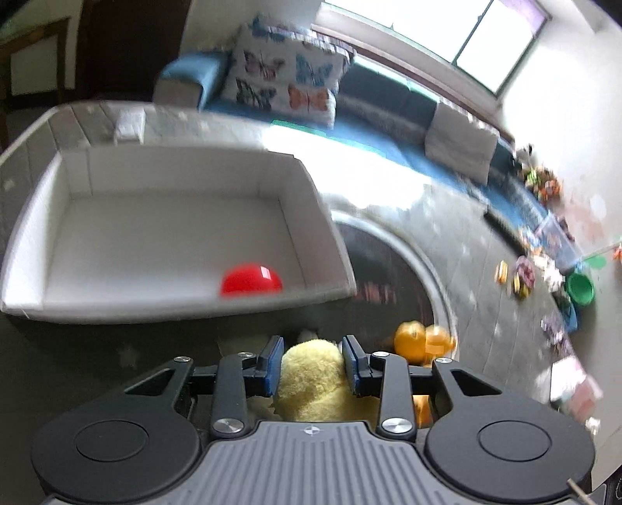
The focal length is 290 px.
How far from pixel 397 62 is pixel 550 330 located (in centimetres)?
209.6

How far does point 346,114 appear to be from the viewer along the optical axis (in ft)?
5.252

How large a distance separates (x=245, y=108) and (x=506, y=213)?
1.782 meters

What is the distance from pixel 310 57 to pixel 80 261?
58.32 inches

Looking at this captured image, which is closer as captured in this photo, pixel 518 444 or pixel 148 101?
pixel 518 444

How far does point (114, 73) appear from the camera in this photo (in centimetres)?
131.2

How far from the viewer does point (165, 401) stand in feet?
0.215

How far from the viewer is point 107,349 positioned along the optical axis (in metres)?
0.185

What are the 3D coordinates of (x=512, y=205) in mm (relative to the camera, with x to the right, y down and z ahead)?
(1581, -535, 1860)

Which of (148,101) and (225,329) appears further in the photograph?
(148,101)

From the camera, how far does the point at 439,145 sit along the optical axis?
1.712 m

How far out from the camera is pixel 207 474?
45 mm

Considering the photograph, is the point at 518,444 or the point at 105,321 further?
the point at 105,321

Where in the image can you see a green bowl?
(581, 288)

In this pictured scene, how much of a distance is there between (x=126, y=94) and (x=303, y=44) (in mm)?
1314

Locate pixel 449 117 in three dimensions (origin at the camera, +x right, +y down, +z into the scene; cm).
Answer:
(92.9, -106.4, 160.6)

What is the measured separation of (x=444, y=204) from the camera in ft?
1.845

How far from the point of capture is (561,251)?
55.16 inches
